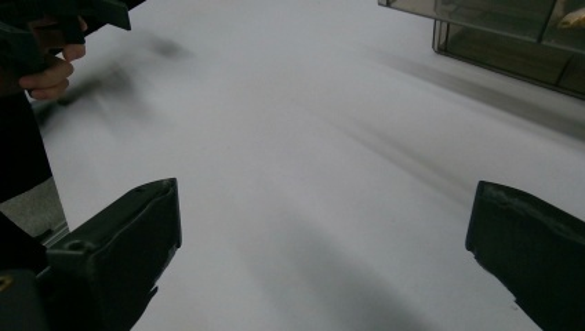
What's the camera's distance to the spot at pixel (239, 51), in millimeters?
Around 318 millimeters.
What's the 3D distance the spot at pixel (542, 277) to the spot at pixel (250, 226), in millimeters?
Around 147 millimeters.
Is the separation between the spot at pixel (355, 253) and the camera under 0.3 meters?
Yes.
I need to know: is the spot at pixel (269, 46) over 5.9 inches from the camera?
Yes.
